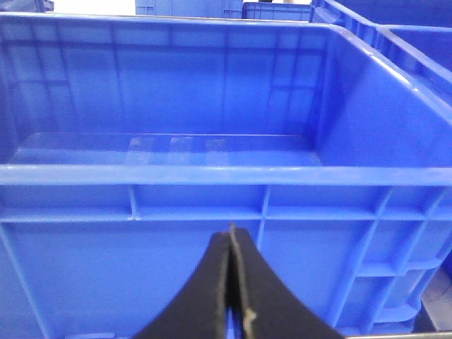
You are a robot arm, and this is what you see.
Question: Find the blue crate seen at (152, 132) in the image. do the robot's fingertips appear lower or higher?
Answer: Lower

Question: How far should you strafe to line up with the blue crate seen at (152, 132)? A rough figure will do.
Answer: Left by 4 in

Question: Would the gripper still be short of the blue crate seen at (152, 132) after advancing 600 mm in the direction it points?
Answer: No

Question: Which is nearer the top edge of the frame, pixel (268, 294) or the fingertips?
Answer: The fingertips

